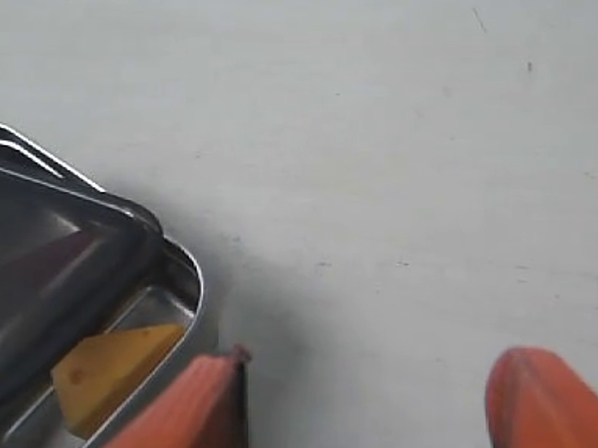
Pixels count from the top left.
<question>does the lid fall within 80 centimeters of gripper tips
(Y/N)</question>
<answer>Y.</answer>
